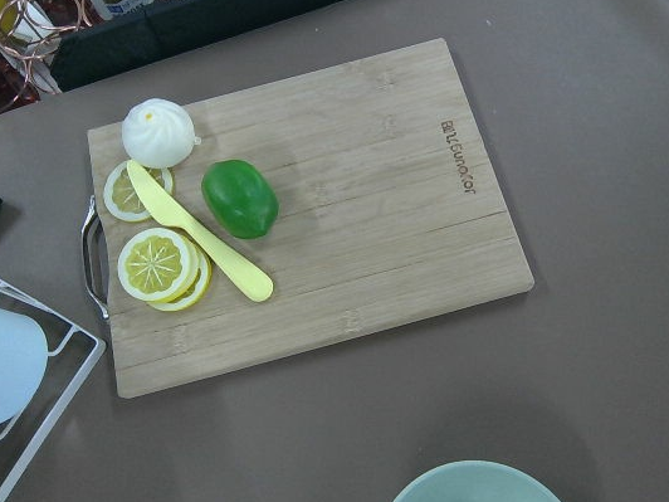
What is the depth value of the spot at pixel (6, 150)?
It's 54.5 centimeters away.

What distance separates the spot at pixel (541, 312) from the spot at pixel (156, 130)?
About 34.0 centimeters.

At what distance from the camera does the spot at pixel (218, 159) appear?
Close to 50.6 centimeters.

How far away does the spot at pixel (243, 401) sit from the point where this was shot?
Roughly 44.6 centimeters from the viewpoint.

